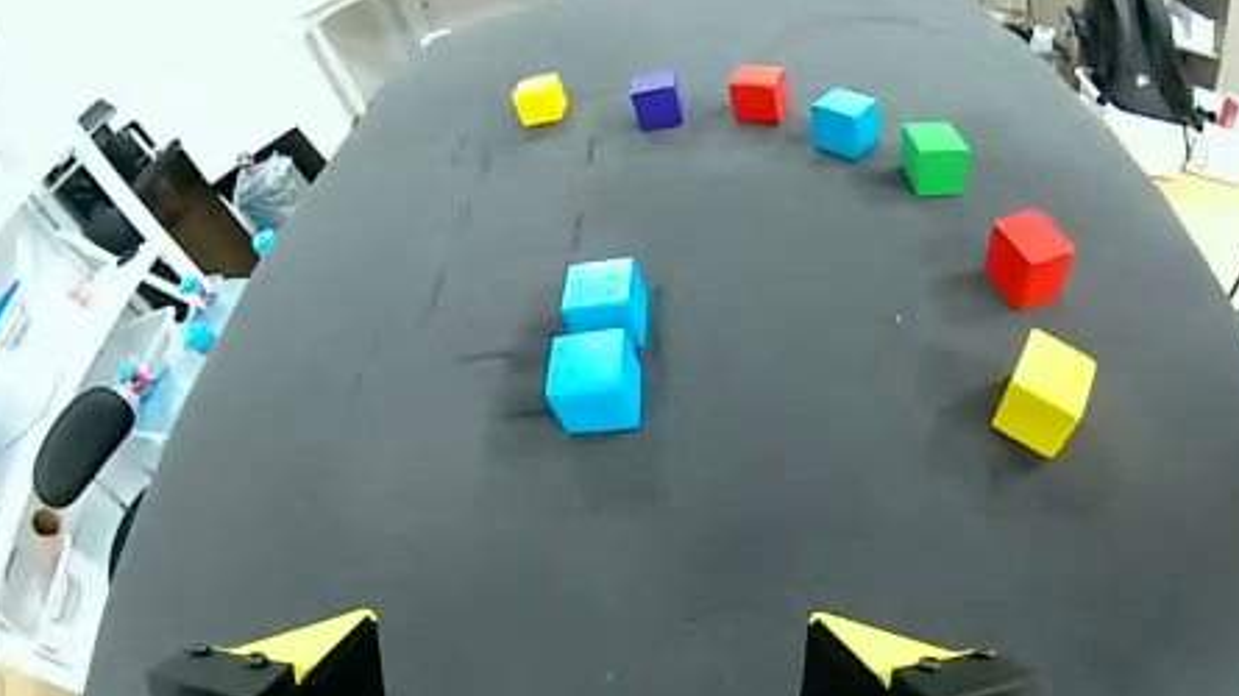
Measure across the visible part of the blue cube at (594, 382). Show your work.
Real size ≈ 4.0 cm
Edge pixels: (594, 332), (594, 432)
Size in pixels = 432 − 332 = 100 px
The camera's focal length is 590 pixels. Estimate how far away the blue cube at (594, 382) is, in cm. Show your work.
Depth = focal length × real size / size in pixels = 590 × 4.0 / 100 = 23.6 cm
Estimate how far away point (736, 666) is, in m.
0.173
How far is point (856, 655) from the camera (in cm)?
7.8
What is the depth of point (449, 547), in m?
0.231
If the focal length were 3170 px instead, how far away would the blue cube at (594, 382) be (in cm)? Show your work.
Depth = focal length × real size / size in pixels = 3170 × 4.0 / 100 = 126.8 cm
